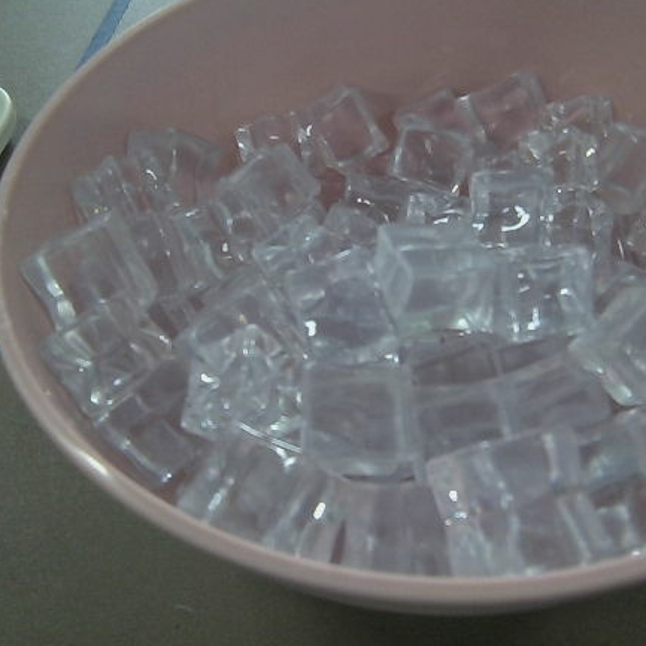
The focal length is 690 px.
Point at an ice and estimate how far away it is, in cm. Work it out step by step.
Position in the image: (358, 433)
Opposite edges: (305, 419), (412, 419)
Apparent size = 412 - 305 = 107 px
Real size ≈ 2.3 cm
Distance from the camera = focal length × real size / apparent size = 690 × 2.3 / 107 = 14.8 cm
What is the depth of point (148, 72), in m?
0.210
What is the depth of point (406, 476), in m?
0.142
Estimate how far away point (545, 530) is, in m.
0.123
